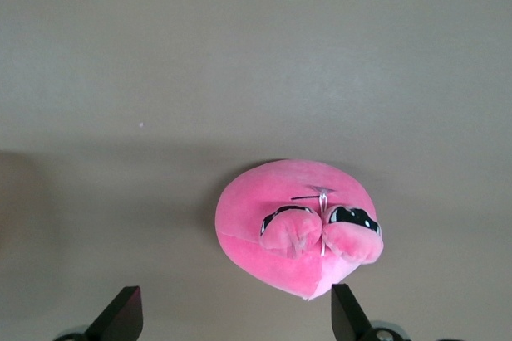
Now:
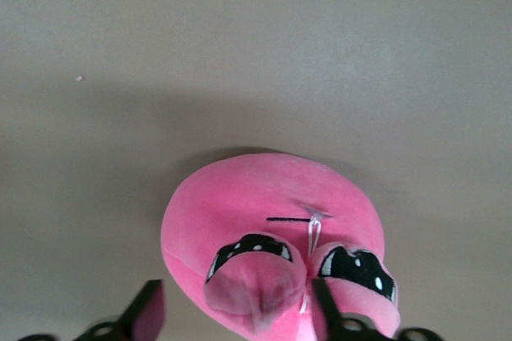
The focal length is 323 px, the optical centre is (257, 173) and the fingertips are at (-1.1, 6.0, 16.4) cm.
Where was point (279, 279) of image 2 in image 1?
[306, 221]
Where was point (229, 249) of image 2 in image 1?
[271, 215]
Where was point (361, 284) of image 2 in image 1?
[356, 223]
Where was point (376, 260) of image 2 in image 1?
[365, 213]
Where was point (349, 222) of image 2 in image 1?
[346, 196]
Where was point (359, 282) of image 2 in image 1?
[354, 222]
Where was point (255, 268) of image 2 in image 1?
[291, 217]
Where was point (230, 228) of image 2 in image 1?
[268, 207]
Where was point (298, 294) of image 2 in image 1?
[318, 232]
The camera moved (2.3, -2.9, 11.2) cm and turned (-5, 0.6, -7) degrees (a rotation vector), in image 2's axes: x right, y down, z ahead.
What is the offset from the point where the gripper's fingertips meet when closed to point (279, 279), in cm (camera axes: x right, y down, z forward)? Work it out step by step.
In image 1: (306, 221)
Lens distortion: small
Without the rotation = (306, 221) rotated by (5, -0.6, 7) degrees = (298, 198)
Shift in y = 198 − 279 = -81 px
Pixels from centre = 198 − 173 = 25 px
Depth = (focal length × move down − pixels from centre × move ahead) / shift = (323 × (-2.9) − 25 × 11.2) / (-81) = (-936.7 − 280) / (-81) = -1216.7 / (-81) = 15.0 cm
Right of the camera = (x − centre x) × depth / focal length = (279 − 257) × 15.0 / 323 = 1.0 cm
Down from the camera = (y − centre y) × depth / focal length = (279 − 173) × 15.0 / 323 = 4.9 cm
Offset = (right, down, depth) − fingertips = (1.0, 4.9, 15.0) − (-1.1, 6.0, 16.4) = (2.1, -1.1, -1.4) cm
If I closed now, would that point be between the fingertips? maybe
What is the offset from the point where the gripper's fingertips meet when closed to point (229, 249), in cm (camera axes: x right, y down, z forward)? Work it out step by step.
In image 1: (271, 215)
Lens distortion: small
Without the rotation = (271, 215) rotated by (5, -0.6, 7) degrees = (264, 188)
Shift in y = 188 − 249 = -61 px
Pixels from centre = 188 − 173 = 15 px
Depth = (focal length × move down − pixels from centre × move ahead) / shift = (323 × (-2.9) − 15 × 11.2) / (-61) = (-936.7 − 168) / (-61) = -1104.7 / (-61) = 18.1 cm
Right of the camera = (x − centre x) × depth / focal length = (229 − 257) × 18.1 / 323 = -1.6 cm
Down from the camera = (y − centre y) × depth / focal length = (249 − 173) × 18.1 / 323 = 4.3 cm
Offset = (right, down, depth) − fingertips = (-1.6, 4.3, 18.1) − (-1.1, 6.0, 16.4) = (-0.5, -1.7, 1.7) cm
If I closed now, would that point be between the fingertips? no
